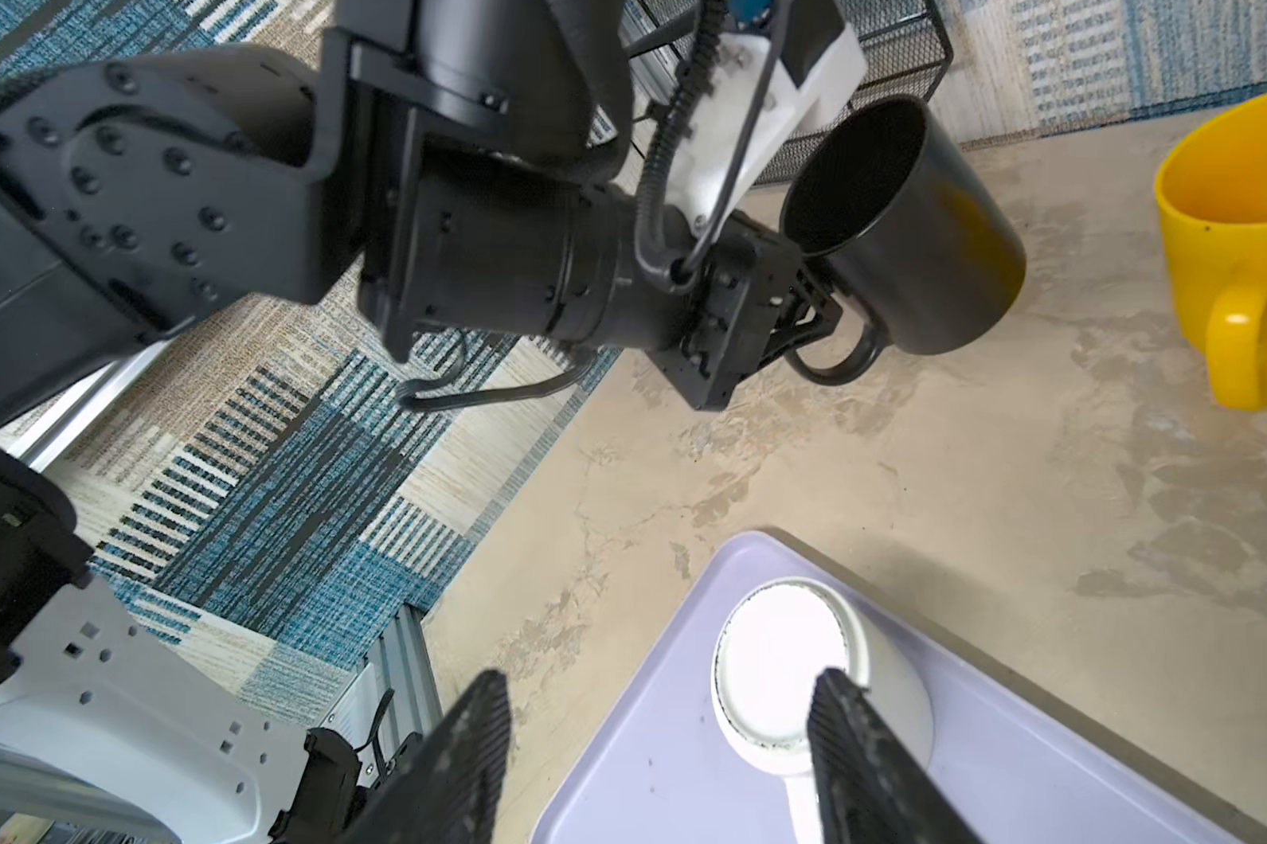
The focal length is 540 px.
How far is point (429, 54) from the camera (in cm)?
14.0
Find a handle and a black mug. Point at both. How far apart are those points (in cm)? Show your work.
Handle: at (1249, 362), depth ≈ 21.6 cm
Black mug: at (893, 220), depth ≈ 22.8 cm
Difference in the image plane ≈ 14.9 cm
Depth difference = 22.8 - 21.6 = 1.2 cm
Distance = sqrt(difference in the image plane^2 + depth difference^2) = sqrt(14.9^2 + 1.2^2) = 14.9 cm
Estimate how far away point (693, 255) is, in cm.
20.1
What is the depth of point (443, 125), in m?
0.15
